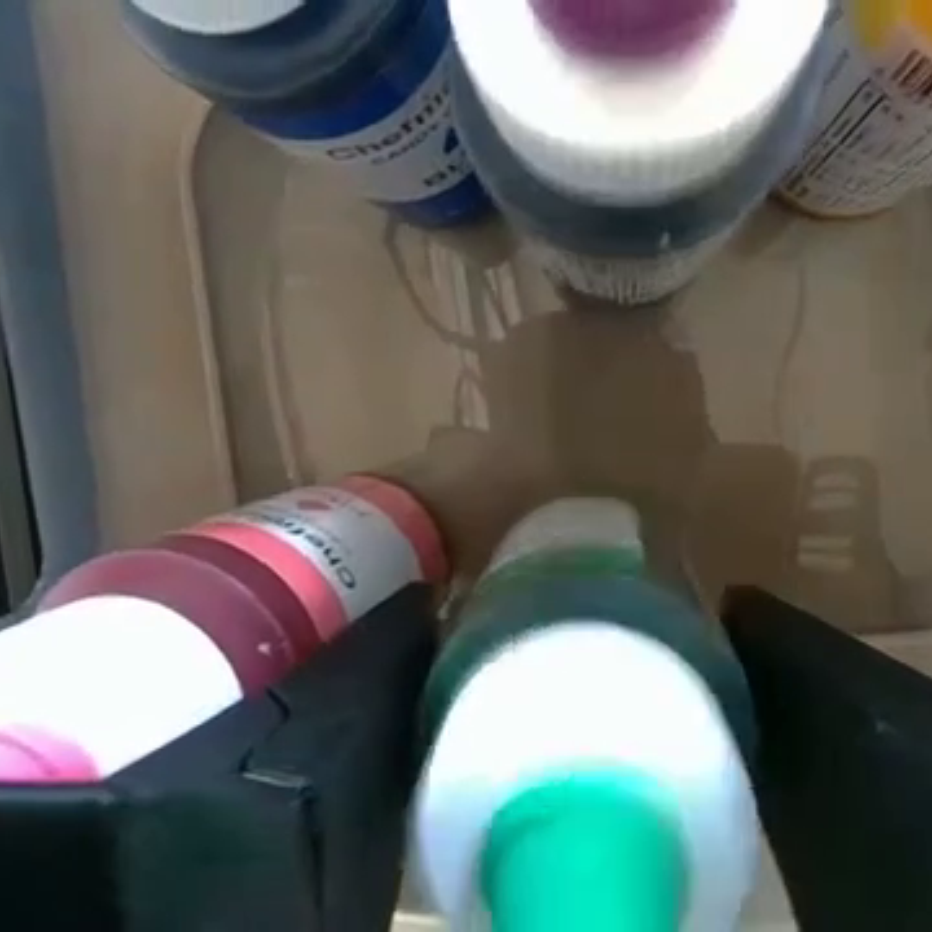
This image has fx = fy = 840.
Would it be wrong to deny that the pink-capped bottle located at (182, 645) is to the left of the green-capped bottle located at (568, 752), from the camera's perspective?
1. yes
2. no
1
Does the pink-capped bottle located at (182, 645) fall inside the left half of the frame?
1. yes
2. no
1
